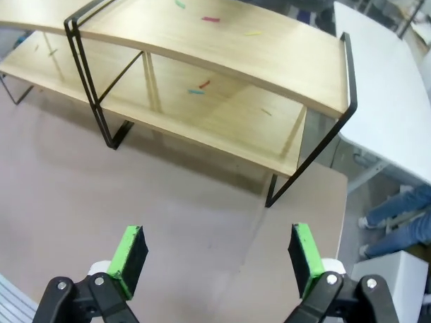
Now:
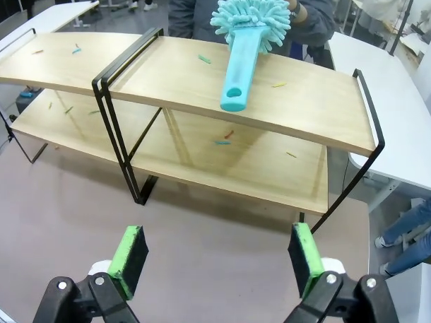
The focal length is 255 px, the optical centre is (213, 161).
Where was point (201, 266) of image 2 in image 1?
[164, 215]
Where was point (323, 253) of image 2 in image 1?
[291, 220]
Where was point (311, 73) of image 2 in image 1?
[295, 29]
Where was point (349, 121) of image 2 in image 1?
[323, 79]
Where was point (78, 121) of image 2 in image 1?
[60, 63]
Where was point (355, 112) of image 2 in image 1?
[332, 72]
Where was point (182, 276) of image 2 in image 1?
[143, 224]
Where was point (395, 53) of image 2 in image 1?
[404, 38]
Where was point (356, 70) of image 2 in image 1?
[344, 33]
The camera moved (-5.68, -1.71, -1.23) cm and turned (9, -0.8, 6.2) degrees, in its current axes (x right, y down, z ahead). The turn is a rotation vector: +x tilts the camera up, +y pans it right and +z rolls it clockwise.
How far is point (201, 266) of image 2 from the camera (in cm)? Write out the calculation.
In image 1: (164, 215)
Lens distortion: too large to triangulate
Depth by eye ≈ 53.1 cm
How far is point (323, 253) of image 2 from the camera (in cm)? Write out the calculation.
In image 1: (291, 220)
Lens distortion: too large to triangulate
Depth by eye ≈ 55.5 cm
